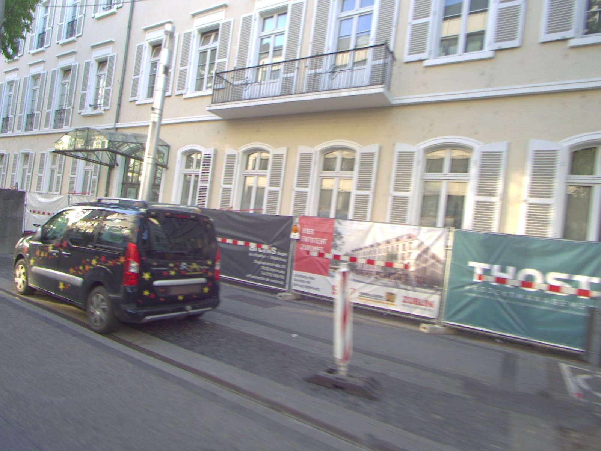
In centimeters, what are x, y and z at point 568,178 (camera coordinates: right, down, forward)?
(514, -87, 729)

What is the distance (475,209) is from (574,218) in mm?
1690

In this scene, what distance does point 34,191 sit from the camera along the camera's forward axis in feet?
58.3

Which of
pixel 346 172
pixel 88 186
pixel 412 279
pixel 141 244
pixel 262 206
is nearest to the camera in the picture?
pixel 141 244

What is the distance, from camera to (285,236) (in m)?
9.23

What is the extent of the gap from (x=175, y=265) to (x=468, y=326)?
18.0 ft

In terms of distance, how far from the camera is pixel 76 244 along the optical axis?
5514 mm

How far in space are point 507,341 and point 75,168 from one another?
55.5 ft

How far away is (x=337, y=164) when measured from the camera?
979 cm

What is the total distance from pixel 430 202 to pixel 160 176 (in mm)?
9463

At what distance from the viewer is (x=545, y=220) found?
7.22 m

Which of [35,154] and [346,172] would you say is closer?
[346,172]

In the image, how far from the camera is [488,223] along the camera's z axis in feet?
25.3

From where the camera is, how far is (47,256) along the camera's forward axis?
5797mm

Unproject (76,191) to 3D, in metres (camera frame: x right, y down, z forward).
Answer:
(-9.72, -1.42, 15.81)

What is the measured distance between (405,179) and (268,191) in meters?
3.84

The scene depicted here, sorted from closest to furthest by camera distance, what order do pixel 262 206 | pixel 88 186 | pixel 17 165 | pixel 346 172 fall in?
pixel 346 172 → pixel 262 206 → pixel 88 186 → pixel 17 165

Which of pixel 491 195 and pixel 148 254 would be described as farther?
pixel 491 195

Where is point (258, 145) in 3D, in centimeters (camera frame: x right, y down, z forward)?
(-125, -227, 1098)

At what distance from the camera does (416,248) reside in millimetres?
7676

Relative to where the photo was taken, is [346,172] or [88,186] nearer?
[346,172]

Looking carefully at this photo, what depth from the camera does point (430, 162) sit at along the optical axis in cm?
867

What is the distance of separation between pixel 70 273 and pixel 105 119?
11.9 metres
